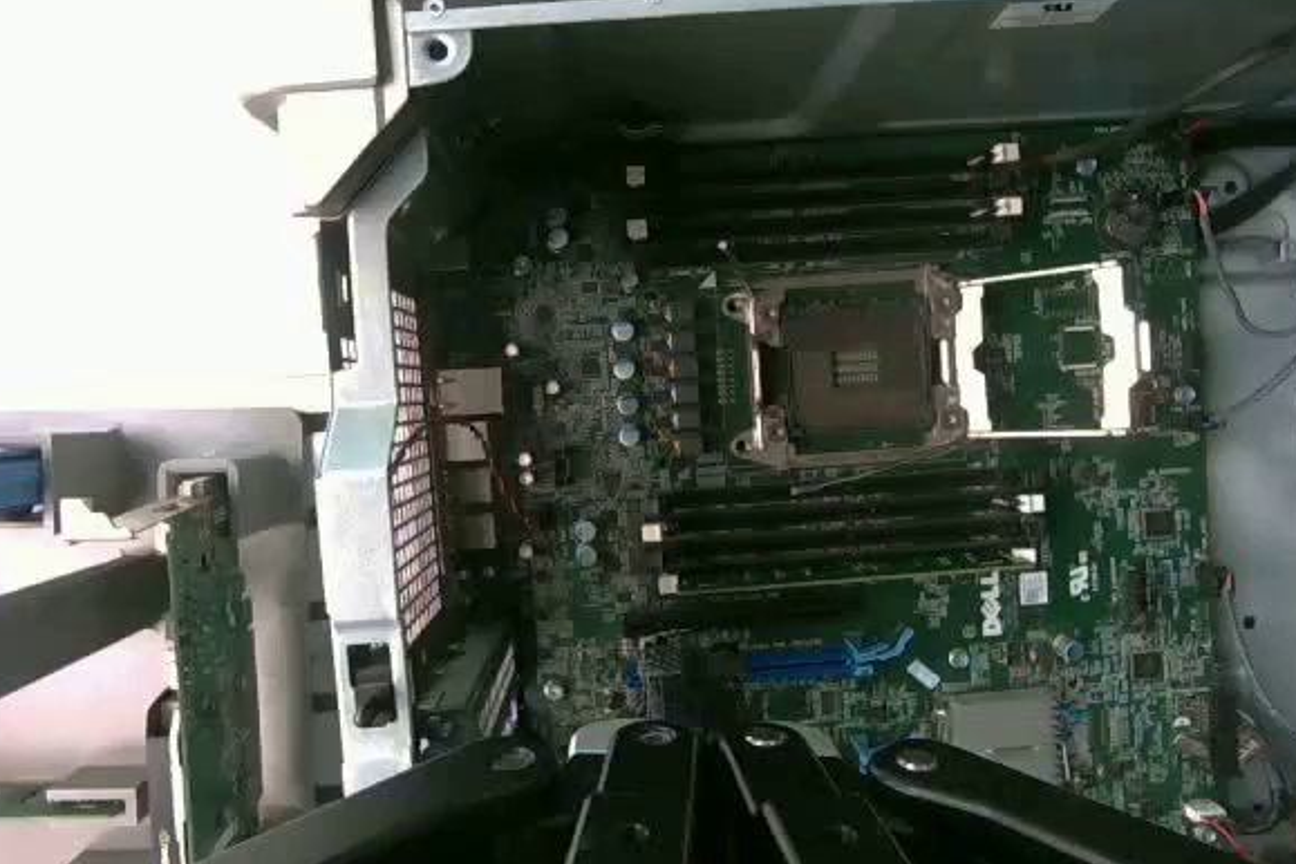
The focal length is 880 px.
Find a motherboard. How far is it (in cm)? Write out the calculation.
Pixel: (820, 426)
Edges: (807, 142), (822, 728)
Size in pixels = sqrt((822 - 807)^2 + (728 - 142)^2) = 586 px
True size ≈ 23.5 cm
Distance from the camera = focal length * true size / size in pixels = 880 * 23.5 / 586 = 35.3 cm
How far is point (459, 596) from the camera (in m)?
0.325
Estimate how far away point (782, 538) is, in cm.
35.1
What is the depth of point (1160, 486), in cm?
35.7
